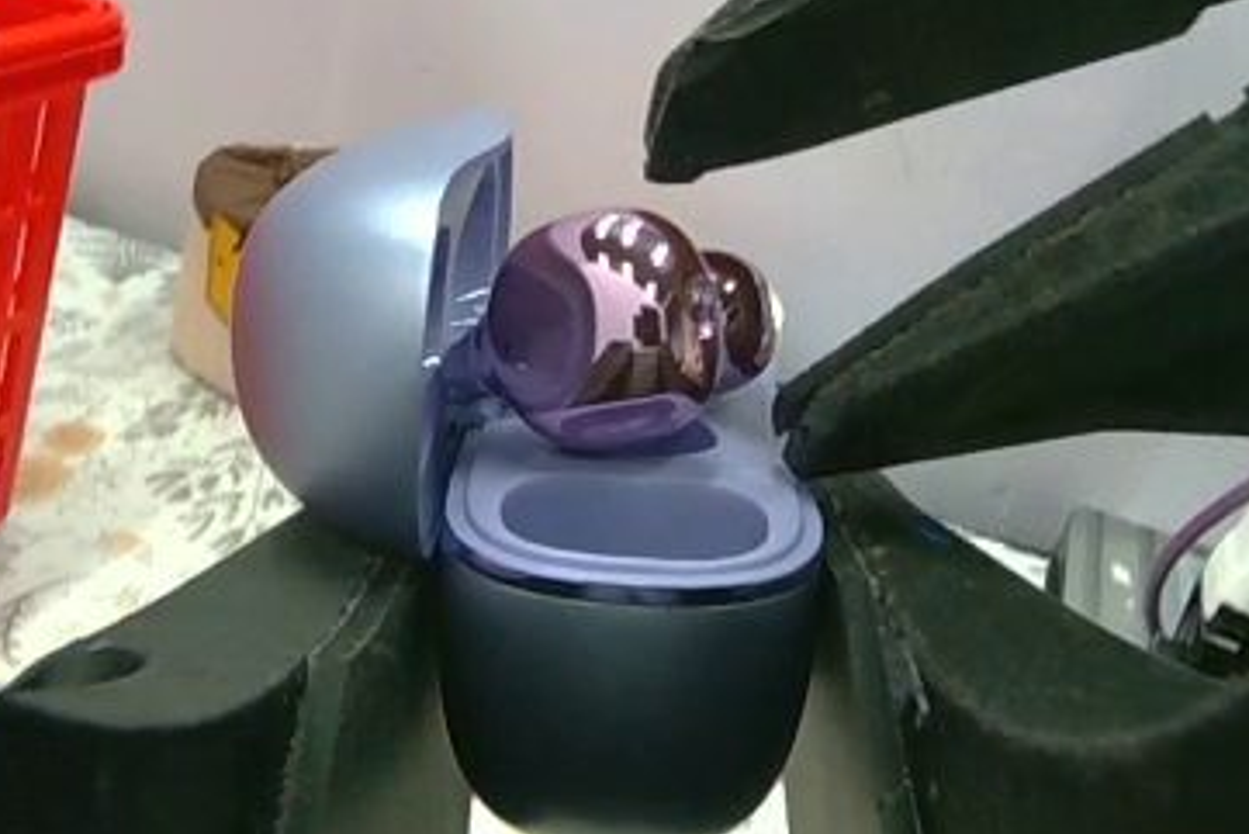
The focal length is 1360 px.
<question>Check which of the earbud located at x=614, y=327 and the lavender charging case is farther from the camera.</question>
<answer>the earbud</answer>
